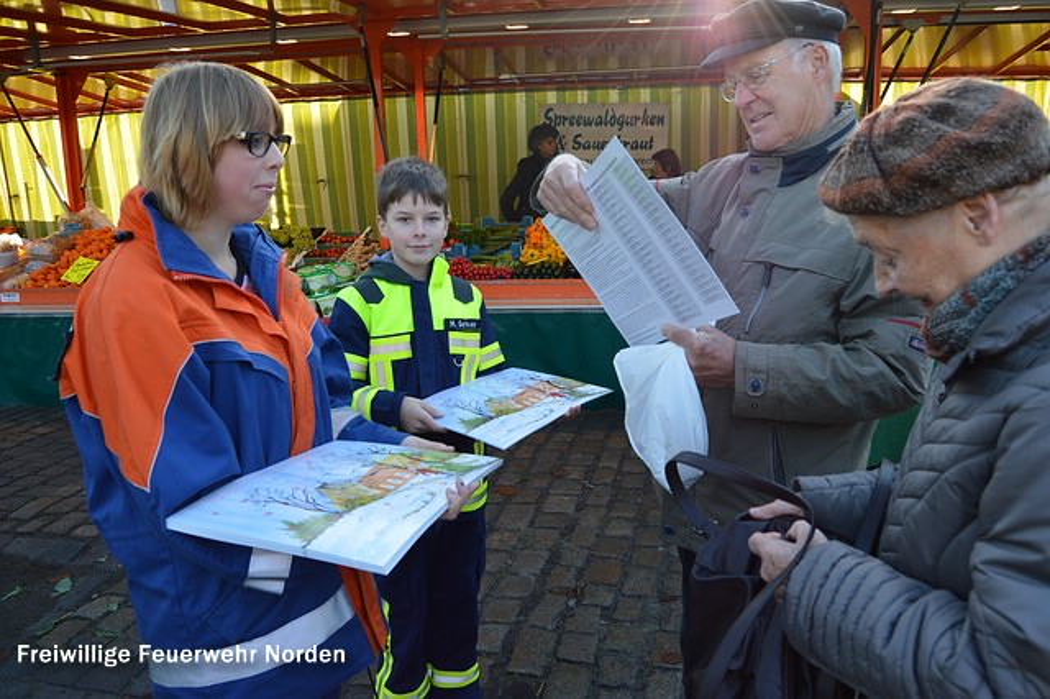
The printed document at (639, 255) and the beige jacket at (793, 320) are 0.24 meters apart.
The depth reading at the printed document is 1.33 meters.
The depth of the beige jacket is 1.30 meters.
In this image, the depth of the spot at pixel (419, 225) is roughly 1.75 meters.
